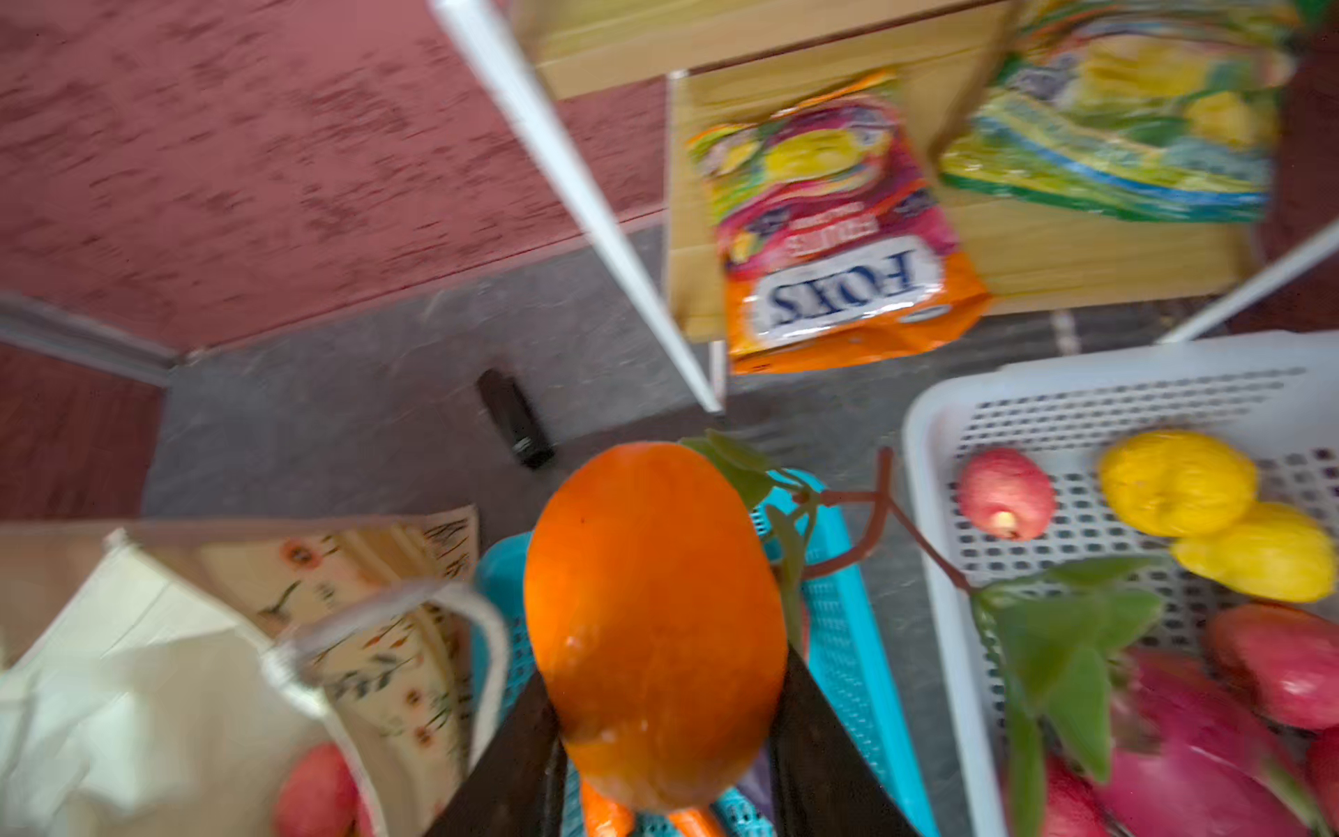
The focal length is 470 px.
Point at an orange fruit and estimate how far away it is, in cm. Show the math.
Location: (653, 594)
Edges: (537, 665), (784, 620)
Size in pixels = sqrt((784 - 537)^2 + (665 - 620)^2) = 251 px
Actual size: about 4.3 cm
Distance from the camera = focal length * actual size / size in pixels = 470 * 4.3 / 251 = 8.1 cm
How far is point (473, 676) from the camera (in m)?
0.321
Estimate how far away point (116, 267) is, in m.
0.522
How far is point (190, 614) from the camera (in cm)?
23.1
